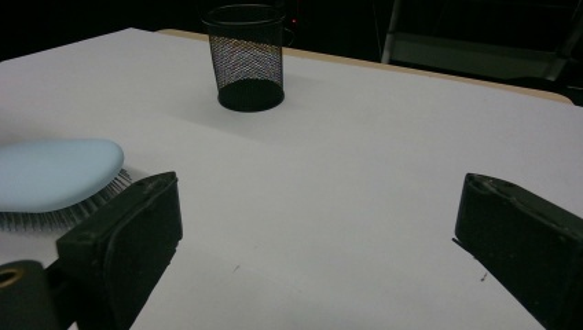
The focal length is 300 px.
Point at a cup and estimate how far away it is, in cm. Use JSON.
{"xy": [244, 25], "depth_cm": 28.6}
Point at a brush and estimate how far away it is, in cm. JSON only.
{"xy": [63, 175], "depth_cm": 19.2}
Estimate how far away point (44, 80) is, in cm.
41.1
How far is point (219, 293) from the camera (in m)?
0.175
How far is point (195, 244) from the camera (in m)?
0.202
